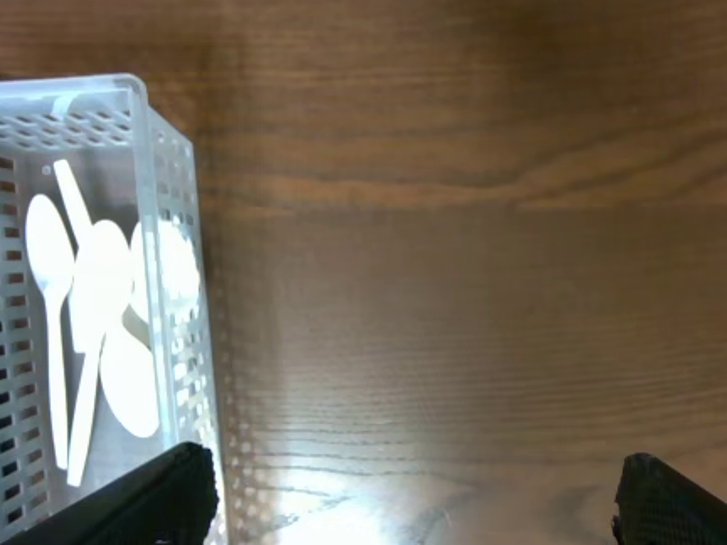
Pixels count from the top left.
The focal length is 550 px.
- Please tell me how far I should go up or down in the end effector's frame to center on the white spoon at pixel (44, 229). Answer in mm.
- Down 28 millimeters
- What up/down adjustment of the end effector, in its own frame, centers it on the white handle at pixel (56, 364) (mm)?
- Down 107 millimeters
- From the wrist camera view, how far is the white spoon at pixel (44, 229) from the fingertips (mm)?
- Roughly 321 millimeters
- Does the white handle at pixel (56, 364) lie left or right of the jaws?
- Left
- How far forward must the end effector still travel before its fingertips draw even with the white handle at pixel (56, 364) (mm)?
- Roughly 210 millimeters
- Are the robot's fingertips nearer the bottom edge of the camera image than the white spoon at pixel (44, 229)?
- Yes
